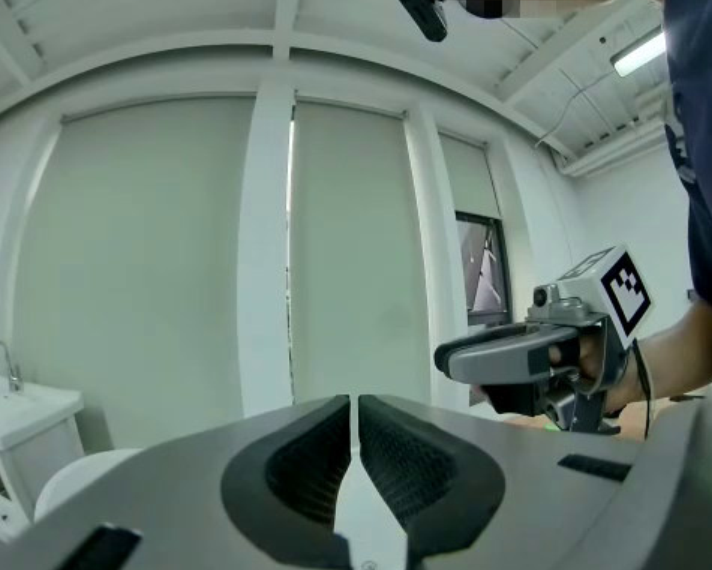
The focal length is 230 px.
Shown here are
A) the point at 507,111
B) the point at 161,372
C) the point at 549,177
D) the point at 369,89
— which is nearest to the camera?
the point at 161,372

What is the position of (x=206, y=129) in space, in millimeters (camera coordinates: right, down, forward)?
(-851, -896, 1004)

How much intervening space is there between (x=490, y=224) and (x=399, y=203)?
92.6cm

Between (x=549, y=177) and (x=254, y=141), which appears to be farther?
(x=549, y=177)

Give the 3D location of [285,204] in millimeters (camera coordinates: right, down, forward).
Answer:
(-319, -367, 972)

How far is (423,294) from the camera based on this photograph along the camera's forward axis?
1.279 metres

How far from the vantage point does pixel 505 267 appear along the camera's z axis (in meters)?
1.653

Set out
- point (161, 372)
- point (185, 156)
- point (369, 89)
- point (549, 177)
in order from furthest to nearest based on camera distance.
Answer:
point (549, 177) → point (369, 89) → point (185, 156) → point (161, 372)

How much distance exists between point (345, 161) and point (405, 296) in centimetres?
86.2

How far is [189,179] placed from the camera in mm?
949

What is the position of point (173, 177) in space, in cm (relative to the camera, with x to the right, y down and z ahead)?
(-94.7, -56.5, 92.0)

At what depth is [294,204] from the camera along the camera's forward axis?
1117 mm

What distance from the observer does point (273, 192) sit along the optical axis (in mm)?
961

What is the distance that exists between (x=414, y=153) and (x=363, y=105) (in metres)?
0.495

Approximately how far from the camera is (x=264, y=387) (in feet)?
2.704

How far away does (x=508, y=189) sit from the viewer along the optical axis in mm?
1582

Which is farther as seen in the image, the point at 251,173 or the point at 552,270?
the point at 552,270

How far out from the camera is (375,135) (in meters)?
1.337

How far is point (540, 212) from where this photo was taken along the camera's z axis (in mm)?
1580

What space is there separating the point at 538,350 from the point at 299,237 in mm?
1094

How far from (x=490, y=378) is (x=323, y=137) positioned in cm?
147.3

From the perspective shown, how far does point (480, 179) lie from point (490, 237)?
0.490 metres
